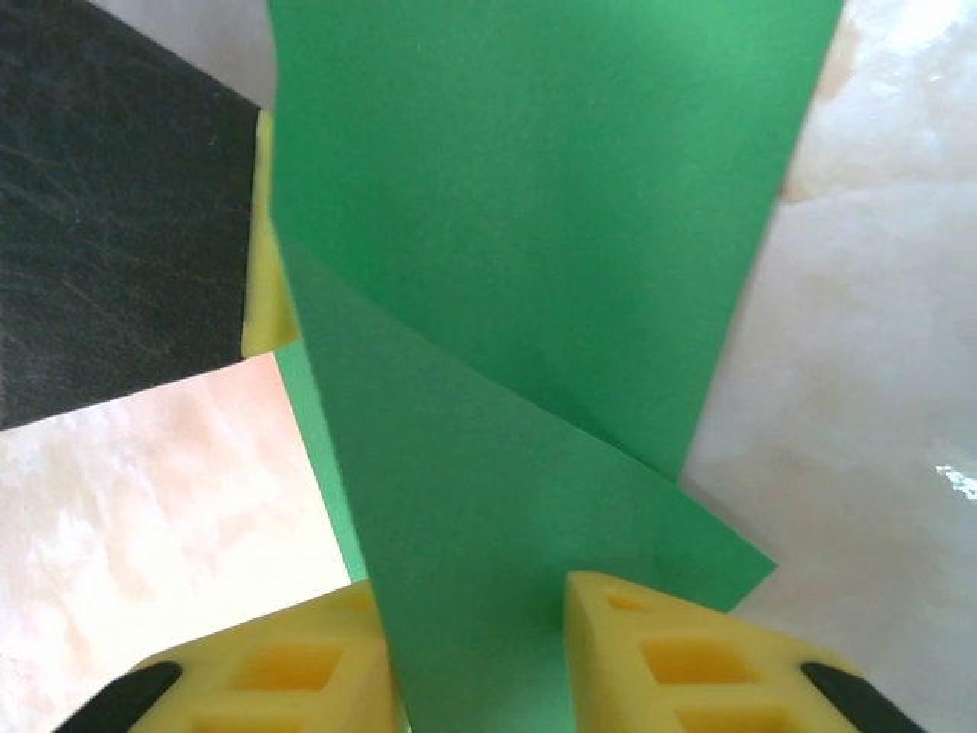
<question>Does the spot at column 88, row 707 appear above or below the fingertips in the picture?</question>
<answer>below</answer>
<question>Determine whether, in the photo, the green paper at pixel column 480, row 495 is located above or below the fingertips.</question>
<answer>above</answer>
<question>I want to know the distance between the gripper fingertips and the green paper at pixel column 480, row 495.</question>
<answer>0.026 m</answer>
